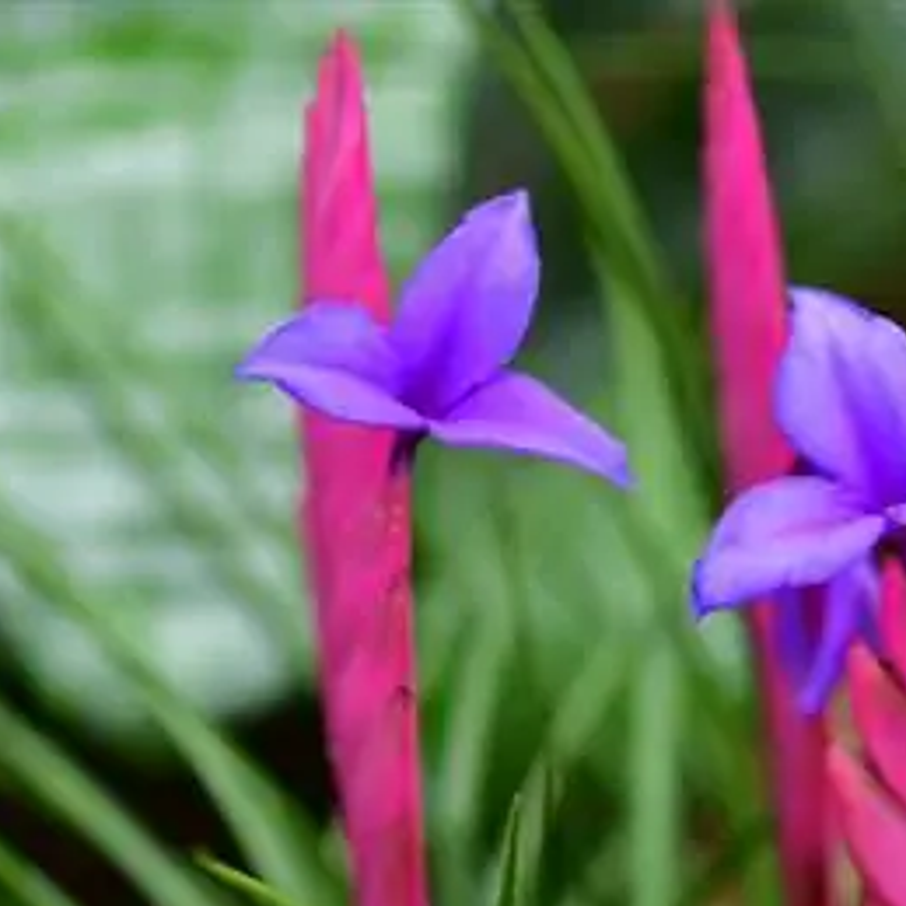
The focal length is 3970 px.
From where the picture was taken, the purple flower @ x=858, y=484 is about 44 centimeters away.
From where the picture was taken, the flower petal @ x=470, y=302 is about 45 centimeters away.
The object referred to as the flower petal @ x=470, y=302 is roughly 3 centimeters long.
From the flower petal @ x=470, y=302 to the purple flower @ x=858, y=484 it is 5 centimeters.
